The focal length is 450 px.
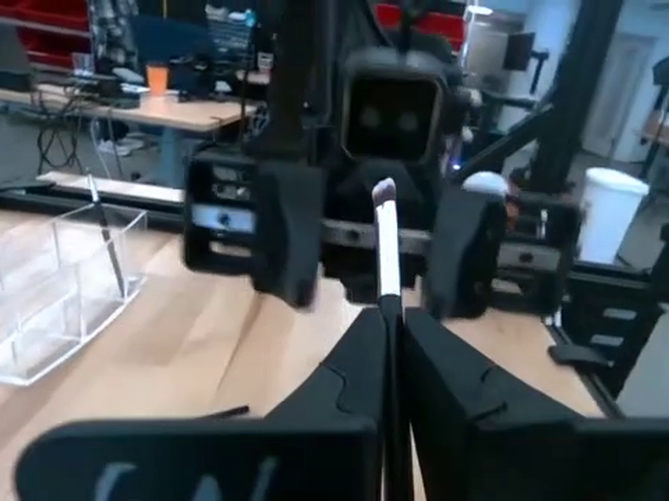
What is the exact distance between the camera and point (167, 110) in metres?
1.891

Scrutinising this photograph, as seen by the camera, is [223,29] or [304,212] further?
[223,29]

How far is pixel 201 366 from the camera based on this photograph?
380 millimetres

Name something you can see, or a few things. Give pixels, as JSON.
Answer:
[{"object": "thin makeup brush", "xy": [385, 238]}]

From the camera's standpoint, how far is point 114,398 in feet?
1.102

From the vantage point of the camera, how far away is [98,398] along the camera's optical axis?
33.4 cm

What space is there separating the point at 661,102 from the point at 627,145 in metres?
0.447

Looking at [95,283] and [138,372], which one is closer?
[138,372]

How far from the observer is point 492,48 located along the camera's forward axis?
3.568 meters

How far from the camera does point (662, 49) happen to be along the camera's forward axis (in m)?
3.880

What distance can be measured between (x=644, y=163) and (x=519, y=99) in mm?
1705

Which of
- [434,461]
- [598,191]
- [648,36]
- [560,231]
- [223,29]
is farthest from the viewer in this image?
[648,36]

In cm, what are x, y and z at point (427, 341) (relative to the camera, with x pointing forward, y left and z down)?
(8.5, -1.8, 1.7)

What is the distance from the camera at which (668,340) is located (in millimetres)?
2226

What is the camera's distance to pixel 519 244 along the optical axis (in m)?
0.204

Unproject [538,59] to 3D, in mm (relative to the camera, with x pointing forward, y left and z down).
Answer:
(3708, -1714, -1608)

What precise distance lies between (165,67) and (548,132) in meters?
1.976

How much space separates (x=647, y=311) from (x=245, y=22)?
392.2cm
